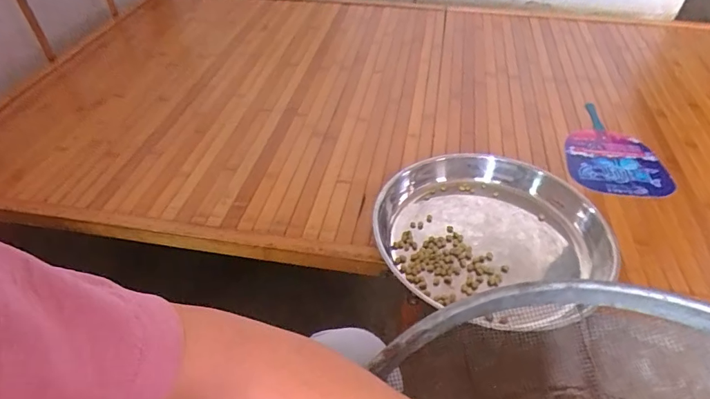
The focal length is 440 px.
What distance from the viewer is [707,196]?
74.6 cm

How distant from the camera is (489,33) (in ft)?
4.026

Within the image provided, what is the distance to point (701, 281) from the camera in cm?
61.8

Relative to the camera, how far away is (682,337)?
0.409 m

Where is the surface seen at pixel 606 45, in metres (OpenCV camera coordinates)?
(0.659, -0.403, 1.143)

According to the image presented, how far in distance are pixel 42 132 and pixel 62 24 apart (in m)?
0.420

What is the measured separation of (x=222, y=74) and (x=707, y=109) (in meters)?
1.083

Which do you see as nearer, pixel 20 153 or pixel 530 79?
pixel 20 153

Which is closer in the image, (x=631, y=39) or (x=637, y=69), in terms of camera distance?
(x=637, y=69)

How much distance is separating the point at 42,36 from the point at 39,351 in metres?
1.042

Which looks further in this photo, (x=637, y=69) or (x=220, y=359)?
(x=637, y=69)

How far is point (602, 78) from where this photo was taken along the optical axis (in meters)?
1.030

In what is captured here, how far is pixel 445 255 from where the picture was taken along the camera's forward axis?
0.634 metres

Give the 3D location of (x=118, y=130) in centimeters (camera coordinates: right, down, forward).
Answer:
(-48.2, -14.0, 88.7)

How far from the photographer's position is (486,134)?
2.988 ft

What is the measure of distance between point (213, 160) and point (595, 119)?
78.8 centimetres

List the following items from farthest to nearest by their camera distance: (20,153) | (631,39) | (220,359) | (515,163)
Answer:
(631,39) > (20,153) > (515,163) > (220,359)

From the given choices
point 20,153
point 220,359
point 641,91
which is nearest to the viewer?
point 220,359

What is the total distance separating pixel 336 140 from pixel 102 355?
2.223 ft

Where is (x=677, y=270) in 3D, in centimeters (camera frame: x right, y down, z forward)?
(46.9, 10.3, 63.2)

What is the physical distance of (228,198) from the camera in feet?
2.347

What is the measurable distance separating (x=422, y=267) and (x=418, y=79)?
23.71 inches

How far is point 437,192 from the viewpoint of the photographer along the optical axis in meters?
0.743
